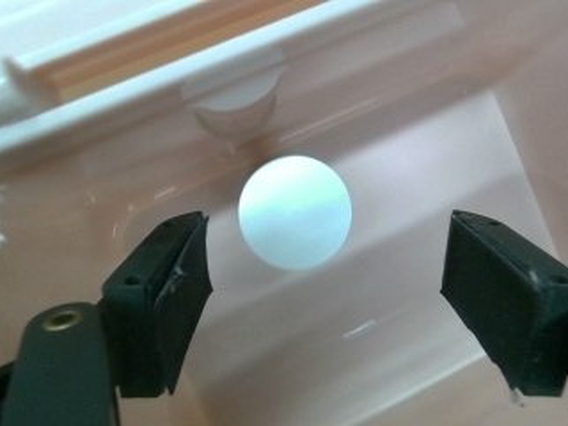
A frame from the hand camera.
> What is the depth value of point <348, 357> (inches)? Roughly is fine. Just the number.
8
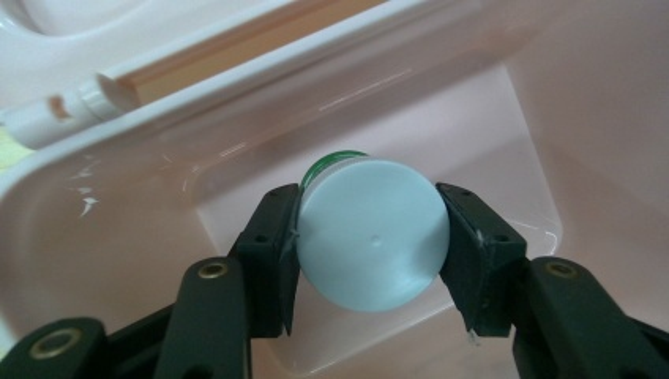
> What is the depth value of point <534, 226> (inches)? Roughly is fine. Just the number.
9
